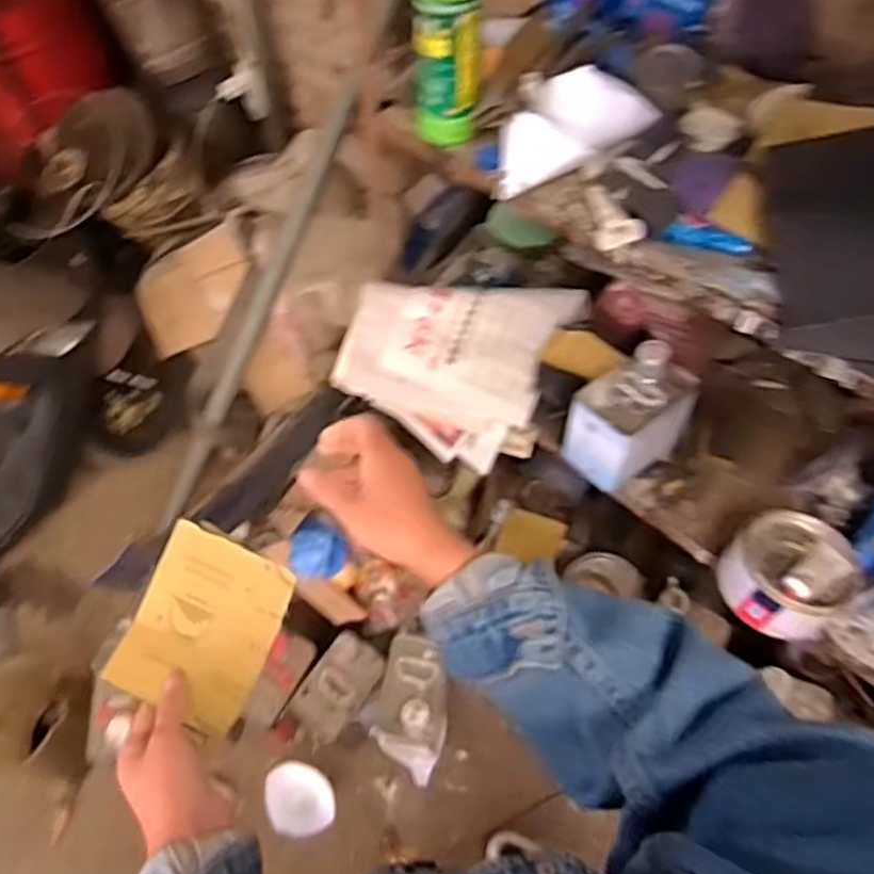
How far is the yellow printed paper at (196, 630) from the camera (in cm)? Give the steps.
Edge pixels: (226, 537), (147, 705)
True size ≈ 15.2 cm
Size in the image = √((226 - 147)² + (705 - 537)²) = 186 px
Focal length ≈ 710 px
Distance = focal length × true size / size in the image = 710 × 15.2 / 186 = 58.0 cm
